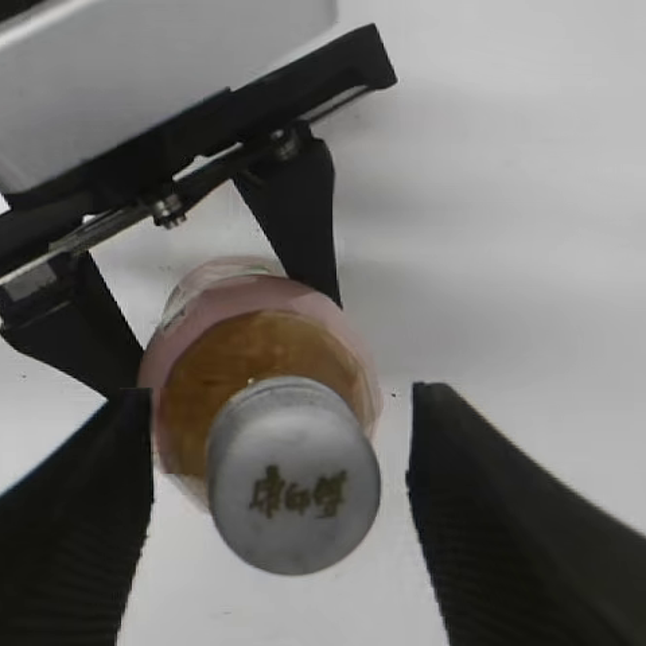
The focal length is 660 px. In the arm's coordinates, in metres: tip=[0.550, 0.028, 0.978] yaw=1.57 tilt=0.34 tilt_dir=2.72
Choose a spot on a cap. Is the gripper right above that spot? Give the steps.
Cap: pixel (292, 474)
Where the gripper would land: (286, 436)
Gap right in the picture ≈ 0.000 m
Gap up in the picture ≈ -0.005 m
Picture right, in the arm's axes = (cos(yaw), sin(yaw)) = (cos(1.57), sin(1.57)) = (0.001, 1.000)
Picture up, in the arm's axes = (-sin(yaw), cos(yaw)) = (-1.000, 0.001)
Move = gap right × picture right + gap up × picture up = 0.000 × (0.001, 1.000) + (-0.005) × (-1.000, 0.001) = (0.005, 0.000) m
Goal = tip + move = (0.550, 0.028) + (0.005, 0.000) = (0.555, 0.028) m
Length of the move = √(0.005² + 0.000²) = 0.005 m
Lined up (within 0.02 m)? 0.005 < 0.02, so yes
